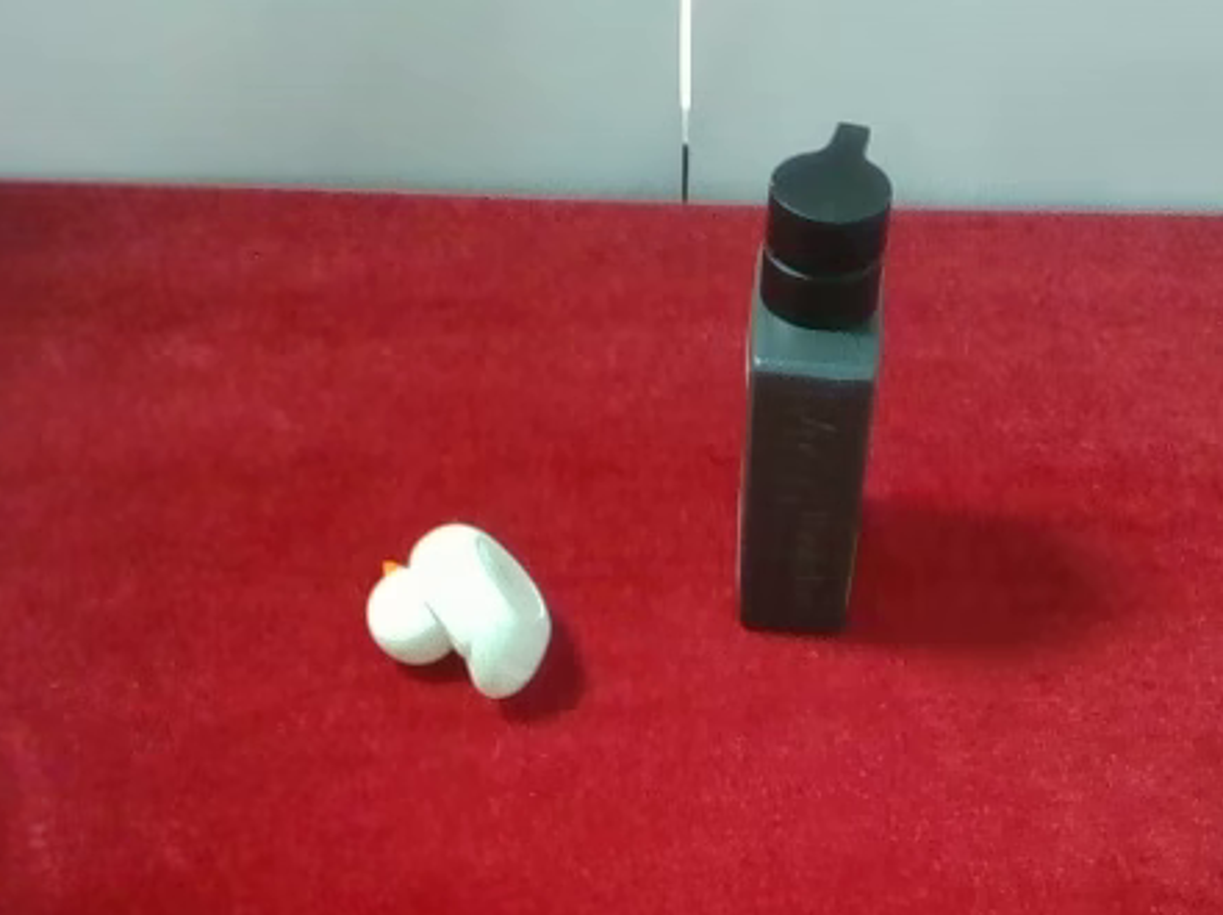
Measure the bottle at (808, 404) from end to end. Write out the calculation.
Physical span ~ 14.4 cm
Edge pixels: (790, 631), (830, 142)
Span in the image = sqrt((830 - 790)**2 + (631 - 142)**2) = 491 px
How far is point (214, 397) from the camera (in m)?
0.574
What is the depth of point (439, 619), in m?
0.473
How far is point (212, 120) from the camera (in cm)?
67.0
